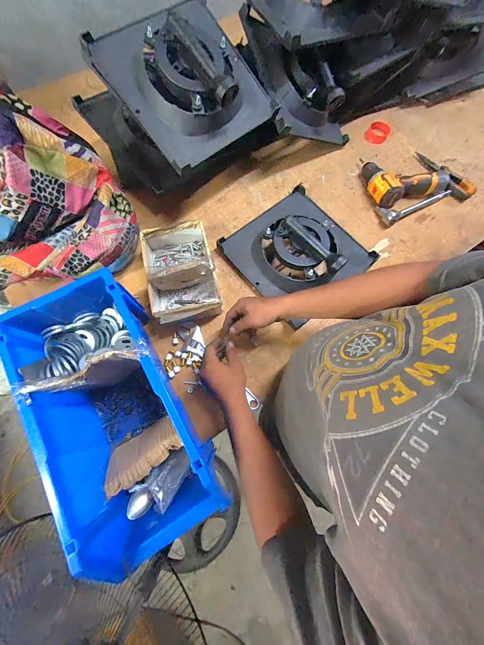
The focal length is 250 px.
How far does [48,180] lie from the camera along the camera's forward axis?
454 millimetres

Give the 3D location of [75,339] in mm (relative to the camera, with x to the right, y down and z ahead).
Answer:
(-326, 34, 485)

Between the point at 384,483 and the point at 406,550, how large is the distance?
0.035 metres

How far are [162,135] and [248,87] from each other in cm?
23.4

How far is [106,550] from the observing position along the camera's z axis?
1.191 feet

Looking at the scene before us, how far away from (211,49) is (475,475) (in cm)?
75.3

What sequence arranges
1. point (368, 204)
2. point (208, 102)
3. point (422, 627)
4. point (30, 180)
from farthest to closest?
point (368, 204), point (208, 102), point (30, 180), point (422, 627)

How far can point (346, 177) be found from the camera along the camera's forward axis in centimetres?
74.7

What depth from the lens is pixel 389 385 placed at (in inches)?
8.85

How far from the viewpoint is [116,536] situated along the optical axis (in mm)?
393

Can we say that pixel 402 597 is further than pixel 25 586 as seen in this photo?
No

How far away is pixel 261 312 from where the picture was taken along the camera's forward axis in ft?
1.563

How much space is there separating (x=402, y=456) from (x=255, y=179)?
764mm

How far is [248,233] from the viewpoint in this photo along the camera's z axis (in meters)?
0.647

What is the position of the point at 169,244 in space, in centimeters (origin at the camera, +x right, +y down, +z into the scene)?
(-18.4, -19.9, 63.2)

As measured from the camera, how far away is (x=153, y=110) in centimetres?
50.2

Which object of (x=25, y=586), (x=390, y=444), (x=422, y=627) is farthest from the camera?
(x=25, y=586)

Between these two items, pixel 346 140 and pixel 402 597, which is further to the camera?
pixel 346 140

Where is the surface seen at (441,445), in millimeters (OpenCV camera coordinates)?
(132, 81, 164)

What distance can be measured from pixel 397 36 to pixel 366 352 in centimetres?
96.3

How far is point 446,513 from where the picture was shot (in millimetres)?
145

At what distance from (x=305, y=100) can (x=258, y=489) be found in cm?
86.2

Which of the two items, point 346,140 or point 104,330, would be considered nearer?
point 104,330
